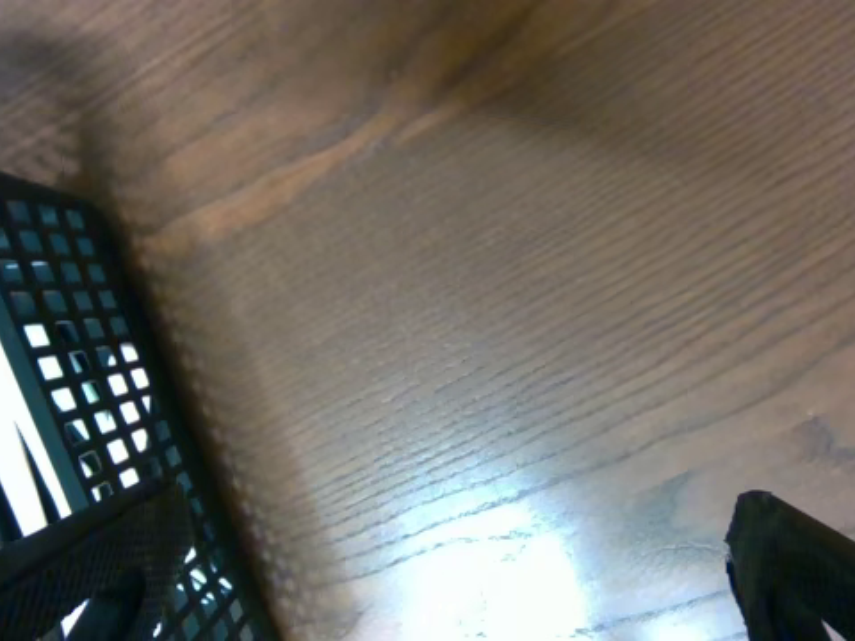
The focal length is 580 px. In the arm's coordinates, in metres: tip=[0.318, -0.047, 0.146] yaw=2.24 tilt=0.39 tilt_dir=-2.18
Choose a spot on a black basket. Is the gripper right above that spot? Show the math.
Black basket: pixel (29, 234)
Where the gripper would land: (499, 378)
Gap right in the picture ≈ -0.176 m
Gap up in the picture ≈ 0.060 m
Picture right, in the arm's axes = (cos(yaw), sin(yaw)) = (cos(2.24), sin(2.24)) = (-0.620, 0.784)
Picture up, in the arm's axes = (-sin(yaw), cos(yaw)) = (-0.784, -0.620)
Move = gap right × picture right + gap up × picture up = -0.176 × (-0.620, 0.784) + 0.060 × (-0.784, -0.620) = (0.062, -0.175) m
Goal = tip + move = (0.318, -0.047) + (0.062, -0.175) = (0.380, -0.222) m
Distance to move = √(0.062² + (-0.175)²) = 0.186 m
Lined up (within 0.02 m)? 0.186 ≥ 0.02, so no
